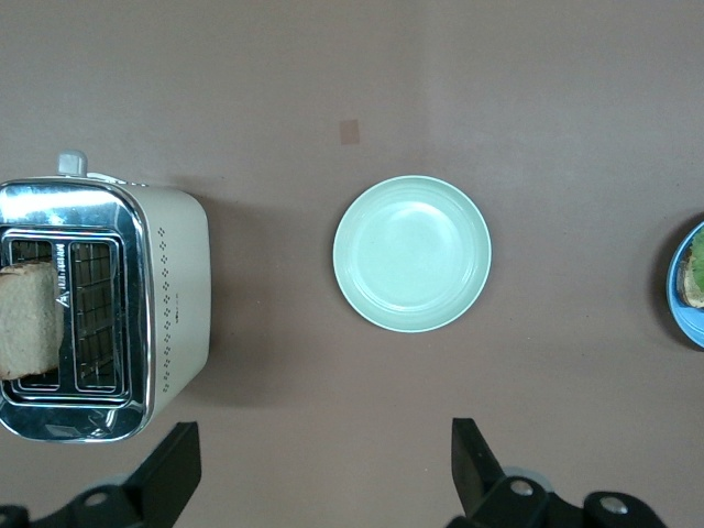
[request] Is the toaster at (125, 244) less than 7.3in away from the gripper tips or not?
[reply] no
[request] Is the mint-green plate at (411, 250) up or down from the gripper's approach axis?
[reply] up
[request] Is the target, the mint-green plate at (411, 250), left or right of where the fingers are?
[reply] right
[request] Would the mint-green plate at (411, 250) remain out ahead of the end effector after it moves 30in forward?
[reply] no
